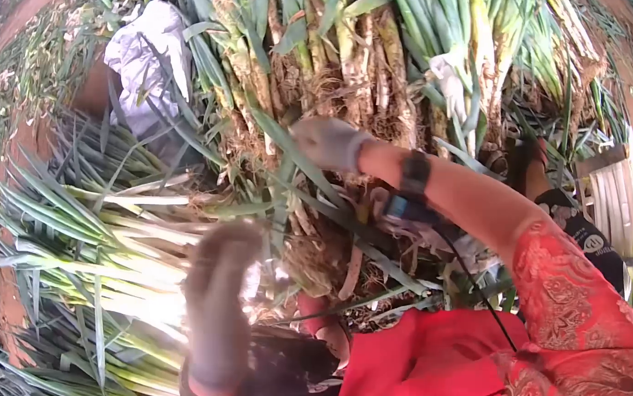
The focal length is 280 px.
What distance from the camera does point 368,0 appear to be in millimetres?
435

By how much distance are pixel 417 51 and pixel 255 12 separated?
36.6cm

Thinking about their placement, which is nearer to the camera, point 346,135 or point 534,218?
point 534,218

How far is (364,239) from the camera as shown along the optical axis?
629 millimetres

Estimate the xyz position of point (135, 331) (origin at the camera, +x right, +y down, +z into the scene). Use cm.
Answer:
(-48.0, 36.3, 58.0)

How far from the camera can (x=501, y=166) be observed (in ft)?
2.07

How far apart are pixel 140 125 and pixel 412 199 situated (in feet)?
2.84

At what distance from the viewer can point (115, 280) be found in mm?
561

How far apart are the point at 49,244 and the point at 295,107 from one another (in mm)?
756

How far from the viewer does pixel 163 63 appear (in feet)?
2.60

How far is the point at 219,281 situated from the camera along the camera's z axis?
0.22 m

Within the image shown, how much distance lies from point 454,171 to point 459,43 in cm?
29.8

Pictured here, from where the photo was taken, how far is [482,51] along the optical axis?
1.542 ft

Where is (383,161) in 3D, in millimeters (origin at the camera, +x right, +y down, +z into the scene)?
(86, -46, 355)

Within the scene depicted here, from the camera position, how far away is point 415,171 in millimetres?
338

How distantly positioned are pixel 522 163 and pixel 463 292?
39.8 centimetres

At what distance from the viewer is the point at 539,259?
209 mm

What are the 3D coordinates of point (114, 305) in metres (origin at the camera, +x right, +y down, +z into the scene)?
(-0.524, 0.287, 0.561)

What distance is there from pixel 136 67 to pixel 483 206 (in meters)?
1.11
